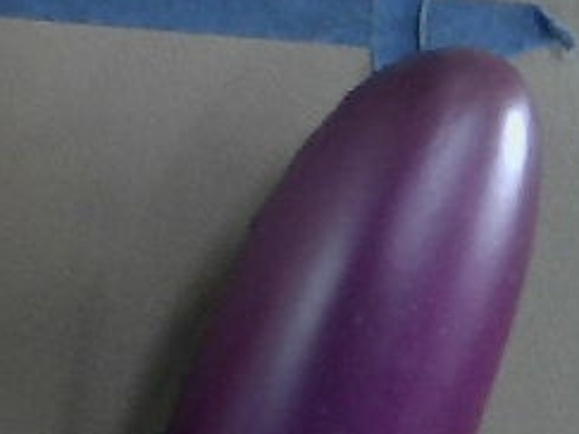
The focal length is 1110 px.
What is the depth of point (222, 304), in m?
0.16
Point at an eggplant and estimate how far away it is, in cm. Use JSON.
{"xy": [322, 432], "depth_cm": 14.4}
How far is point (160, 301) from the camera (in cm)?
18.2
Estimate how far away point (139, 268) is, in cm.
18.2
